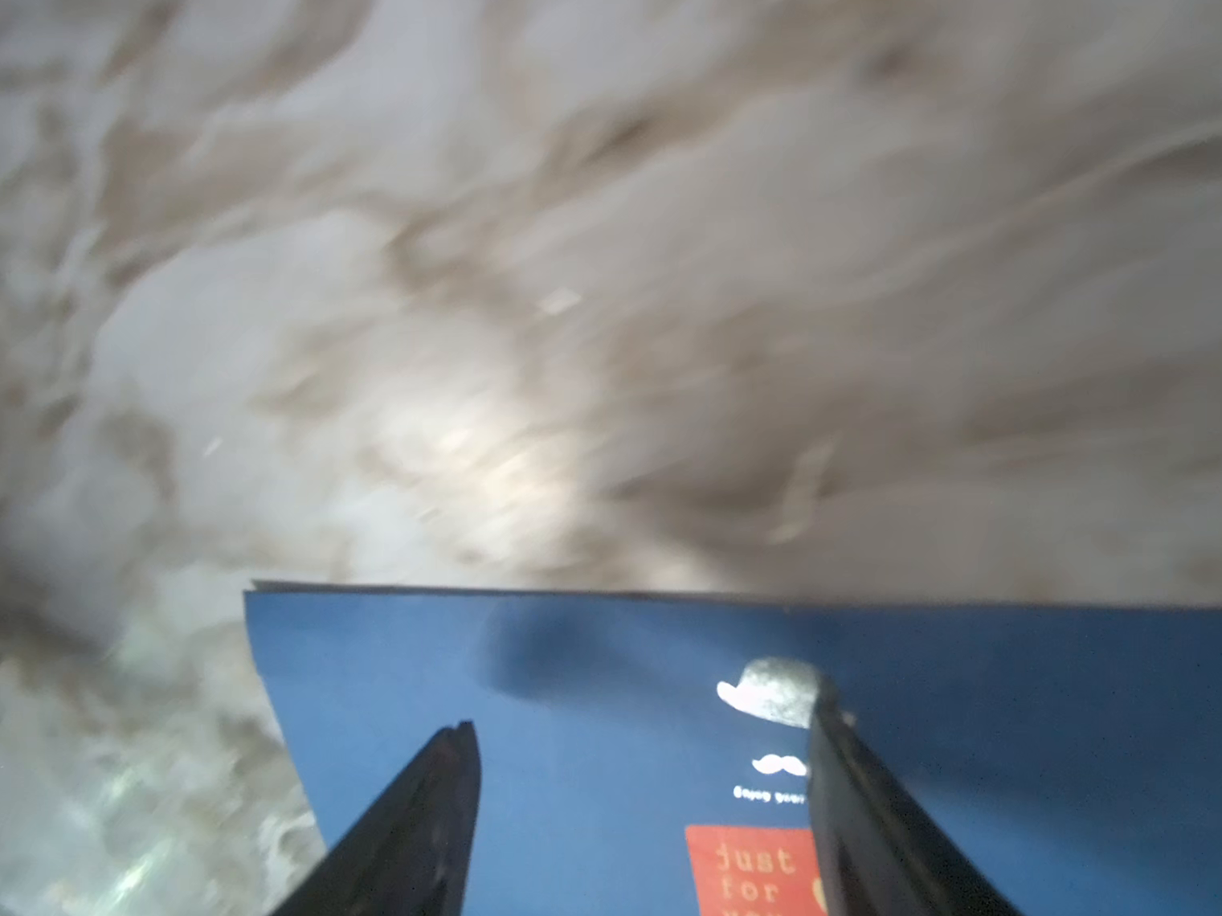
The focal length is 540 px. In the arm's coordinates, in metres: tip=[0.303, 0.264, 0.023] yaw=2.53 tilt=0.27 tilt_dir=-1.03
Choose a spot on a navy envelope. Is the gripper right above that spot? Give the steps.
Navy envelope: pixel (1165, 770)
Where the gripper would land: (650, 735)
Gap right in the image ≈ 0.075 m
Gap up in the image ≈ 0.013 m (measured in the arm's xy plane; from this camera angle, the point appears below the landing spot)
Image right, in the arm's axes = (cos(yaw), sin(yaw)) = (cos(2.53), sin(2.53)) = (-0.819, 0.574)
Image up, in the arm's axes = (-sin(yaw), cos(yaw)) = (-0.574, -0.819)
Move = gap right * image right + gap up * image up = 0.075 * (-0.819, 0.574) + 0.013 * (-0.574, -0.819) = (-0.069, 0.032) m
New position = tip + move = (0.303, 0.264) + (-0.069, 0.032) = (0.234, 0.296) m
Distance to move = sqrt((-0.069)^2 + 0.032^2) = 0.076 m
Lined up (within 0.02 m)? 0.076 >= 0.02, so no
